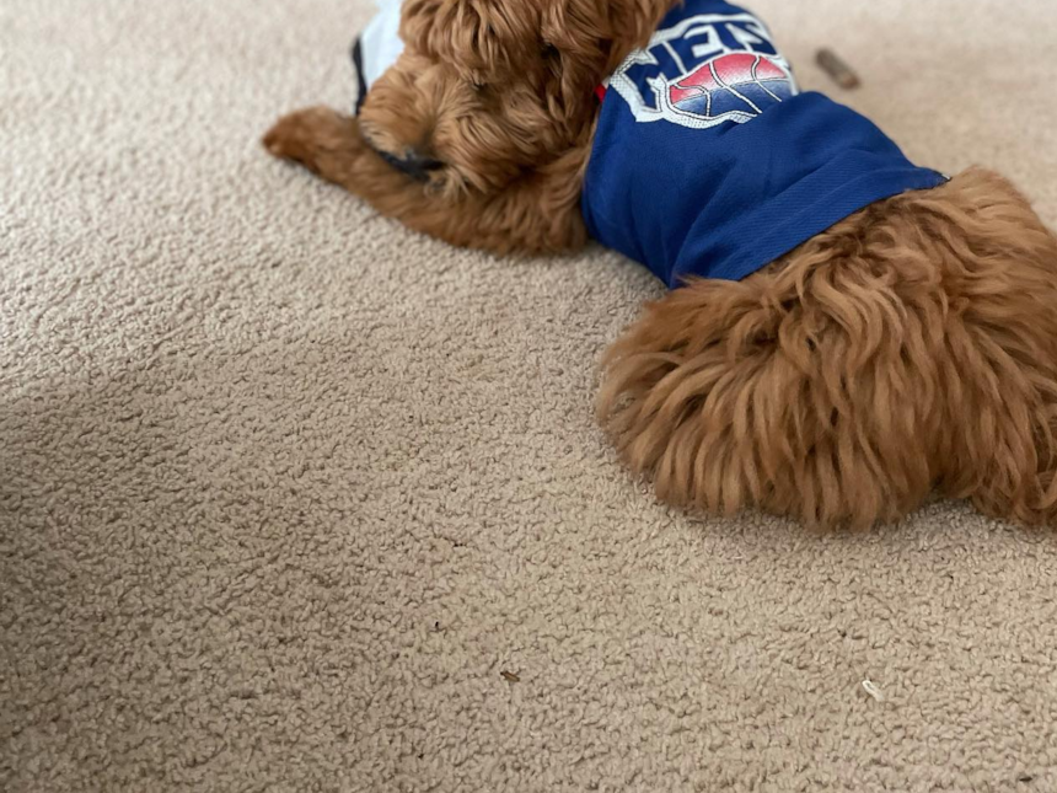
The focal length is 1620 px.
- depth from camera for the blue basketball jersey
(a) 0.7m
(b) 1.3m
- (b)
- depth from camera for pixel (770, 135)
(a) 1.3m
(b) 0.6m
- (a)
- depth from camera for pixel (918, 23)
(a) 3.9m
(b) 2.0m
- (b)
- depth from camera for pixel (239, 413)
(a) 3.5m
(b) 5.5m
(c) 2.2m
(d) 1.4m
- (d)
- depth from camera for pixel (892, 293)
(a) 1.8m
(b) 1.3m
- (b)
- Could you tell me how far apart pixel (918, 23) and the blue basketball jersey near (726, 151) really are?
(a) 0.7m
(b) 2.4m
(c) 1.3m
(d) 4.3m
- (a)
